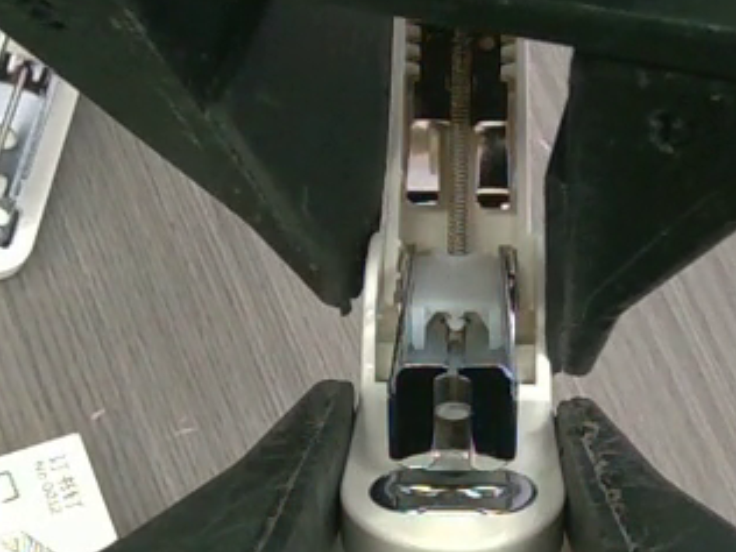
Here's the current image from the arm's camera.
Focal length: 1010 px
In this photo, of the spot at column 441, row 527 and the spot at column 671, row 376, the more distant one is the spot at column 671, row 376.
The estimated depth of the spot at column 241, row 380 from the camera is 28.7cm.
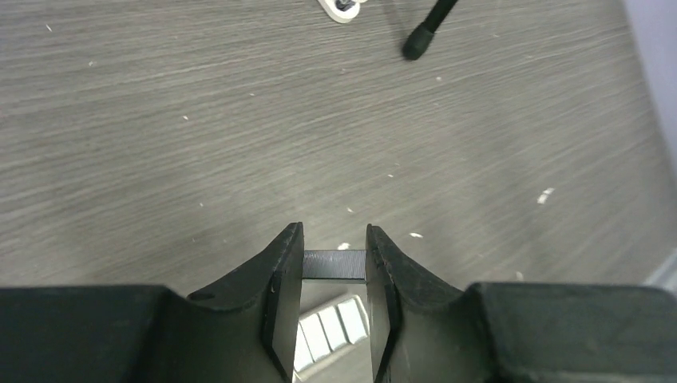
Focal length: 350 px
In this photo, of the spot at column 600, row 197 and the spot at column 449, row 57, the more distant one is the spot at column 600, row 197.
The estimated depth of the spot at column 279, row 327 from the camera is 7.8cm.
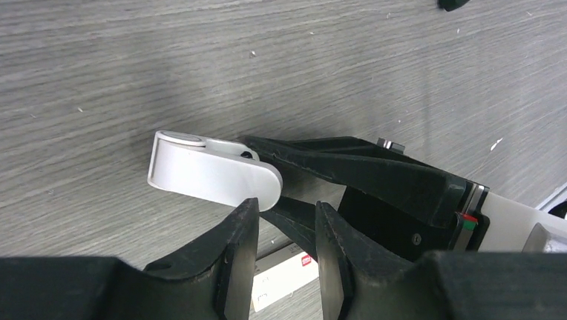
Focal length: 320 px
In this photo, of the spot at column 539, row 232 and the spot at column 192, row 59, the more distant one is the spot at column 192, row 59.
The estimated depth of the spot at column 559, row 185 from the camera is 53.3cm.
